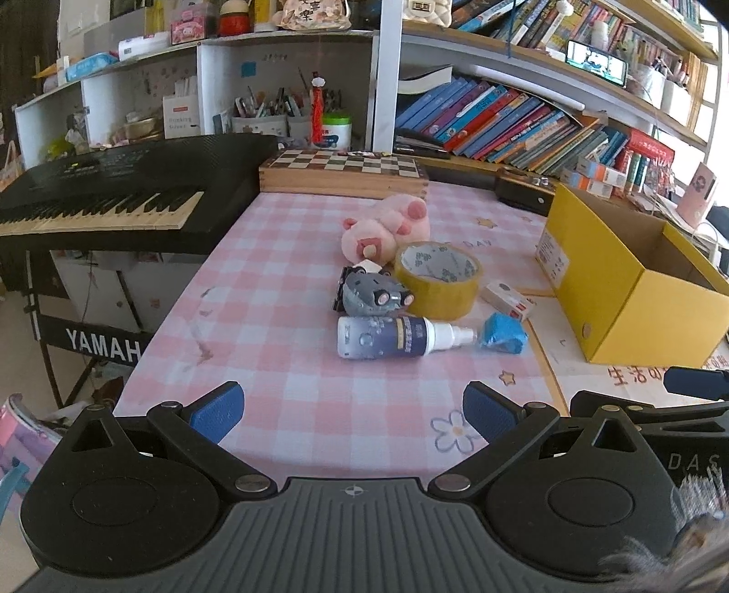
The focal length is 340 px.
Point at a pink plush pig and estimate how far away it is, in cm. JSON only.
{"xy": [396, 221], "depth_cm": 35.1}
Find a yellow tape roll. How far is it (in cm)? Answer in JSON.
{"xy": [446, 266], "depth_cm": 36.4}
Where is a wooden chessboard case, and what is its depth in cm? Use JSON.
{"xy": [378, 175], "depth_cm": 51.9}
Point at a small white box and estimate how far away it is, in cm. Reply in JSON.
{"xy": [181, 110], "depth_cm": 66.0}
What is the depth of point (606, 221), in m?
0.380
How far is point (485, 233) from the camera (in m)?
0.482
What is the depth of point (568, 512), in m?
0.045
